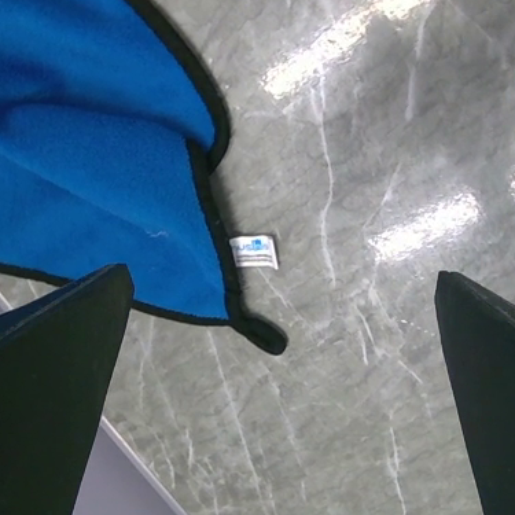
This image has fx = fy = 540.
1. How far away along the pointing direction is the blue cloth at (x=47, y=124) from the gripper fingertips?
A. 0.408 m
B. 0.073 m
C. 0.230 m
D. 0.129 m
D. 0.129 m
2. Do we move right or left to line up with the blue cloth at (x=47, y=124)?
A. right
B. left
B. left
